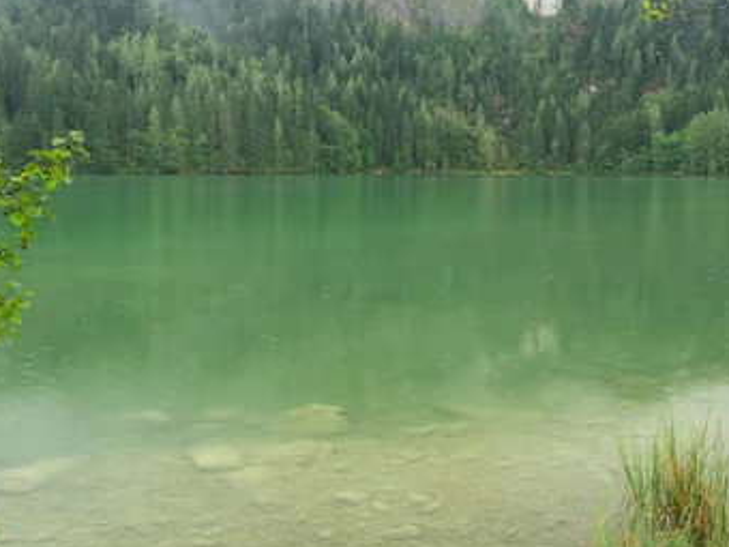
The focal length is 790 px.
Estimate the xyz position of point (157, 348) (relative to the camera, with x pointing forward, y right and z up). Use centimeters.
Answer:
(2136, -561, -202)

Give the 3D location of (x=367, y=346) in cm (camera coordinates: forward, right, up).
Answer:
(2169, 8, -198)

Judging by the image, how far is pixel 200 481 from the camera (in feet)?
38.5

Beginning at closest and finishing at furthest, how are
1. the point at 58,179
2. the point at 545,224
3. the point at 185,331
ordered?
1. the point at 58,179
2. the point at 185,331
3. the point at 545,224

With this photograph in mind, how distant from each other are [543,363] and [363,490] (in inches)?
375

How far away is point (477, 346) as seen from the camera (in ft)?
71.1

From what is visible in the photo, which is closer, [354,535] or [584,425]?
[354,535]

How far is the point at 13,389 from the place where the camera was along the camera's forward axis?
1731cm

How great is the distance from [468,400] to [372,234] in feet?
116

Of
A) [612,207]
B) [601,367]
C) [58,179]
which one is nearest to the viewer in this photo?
[58,179]

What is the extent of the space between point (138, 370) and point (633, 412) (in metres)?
11.3

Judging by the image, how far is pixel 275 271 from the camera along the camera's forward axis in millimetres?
35315

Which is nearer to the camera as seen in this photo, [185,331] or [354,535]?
[354,535]

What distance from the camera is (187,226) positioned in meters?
57.3

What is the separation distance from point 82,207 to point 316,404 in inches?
2557

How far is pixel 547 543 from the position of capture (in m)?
9.47

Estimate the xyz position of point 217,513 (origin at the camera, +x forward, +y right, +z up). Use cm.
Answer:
(1050, -194, -315)

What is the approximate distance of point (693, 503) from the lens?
878 cm

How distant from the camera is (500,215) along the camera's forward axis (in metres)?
68.5

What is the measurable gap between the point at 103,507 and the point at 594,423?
862 centimetres

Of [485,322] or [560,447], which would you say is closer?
[560,447]

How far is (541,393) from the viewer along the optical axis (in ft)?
55.5

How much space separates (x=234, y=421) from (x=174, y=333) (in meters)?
8.71
